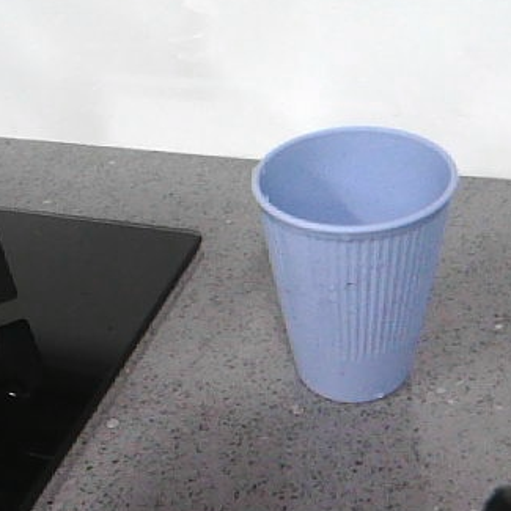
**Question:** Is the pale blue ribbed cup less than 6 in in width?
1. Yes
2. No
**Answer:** 1.

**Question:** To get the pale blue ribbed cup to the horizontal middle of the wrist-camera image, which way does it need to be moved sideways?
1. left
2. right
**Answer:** 1.

